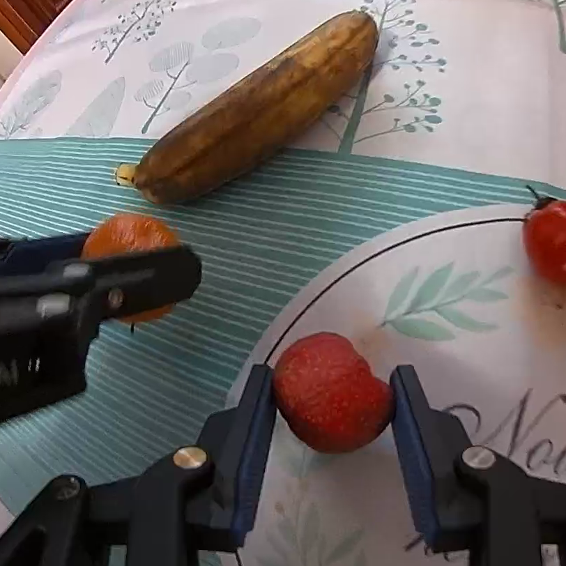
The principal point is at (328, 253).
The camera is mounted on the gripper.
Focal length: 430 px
Input: Estimate the camera-relative 3D coordinates of the mandarin. Units: mm. Axes: x right, y down, z forward.
Output: (-71, -10, 136)
